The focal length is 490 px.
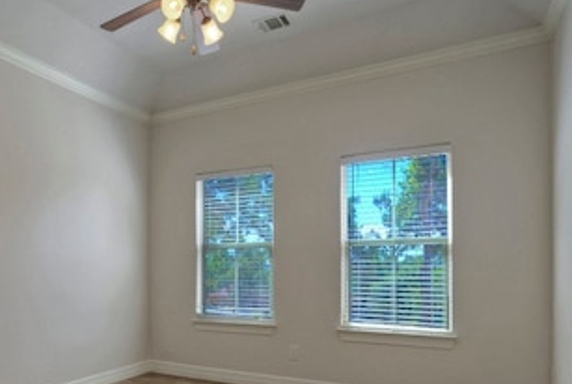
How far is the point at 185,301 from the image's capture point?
16.8ft

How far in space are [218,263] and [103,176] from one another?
5.01 ft

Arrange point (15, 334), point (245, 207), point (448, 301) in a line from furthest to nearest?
point (245, 207) → point (448, 301) → point (15, 334)

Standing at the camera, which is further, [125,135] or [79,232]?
[125,135]

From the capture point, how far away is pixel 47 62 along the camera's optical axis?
13.3ft

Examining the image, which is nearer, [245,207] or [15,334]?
[15,334]

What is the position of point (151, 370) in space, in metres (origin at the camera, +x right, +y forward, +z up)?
(-1.51, 5.11, -2.00)

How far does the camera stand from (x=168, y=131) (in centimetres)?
547

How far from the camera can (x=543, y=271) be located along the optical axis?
13.5 ft

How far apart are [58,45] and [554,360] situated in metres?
4.57

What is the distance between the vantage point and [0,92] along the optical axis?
365cm

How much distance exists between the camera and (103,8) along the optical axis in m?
3.90

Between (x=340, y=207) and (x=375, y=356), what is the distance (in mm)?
1358

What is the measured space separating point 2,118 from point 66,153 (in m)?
0.72

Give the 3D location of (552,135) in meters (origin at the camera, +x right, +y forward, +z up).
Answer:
(1.84, 4.17, 0.36)

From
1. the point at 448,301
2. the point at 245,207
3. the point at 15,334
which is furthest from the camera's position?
the point at 245,207

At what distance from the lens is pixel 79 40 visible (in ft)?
13.7

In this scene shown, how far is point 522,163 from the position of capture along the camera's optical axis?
4.28 m

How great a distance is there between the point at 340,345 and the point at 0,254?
306 cm

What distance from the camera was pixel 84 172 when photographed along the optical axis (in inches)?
177

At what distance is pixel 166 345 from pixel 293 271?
168 cm

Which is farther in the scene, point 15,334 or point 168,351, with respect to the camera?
point 168,351

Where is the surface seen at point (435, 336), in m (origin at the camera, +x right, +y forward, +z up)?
(1.16, 4.27, -1.21)
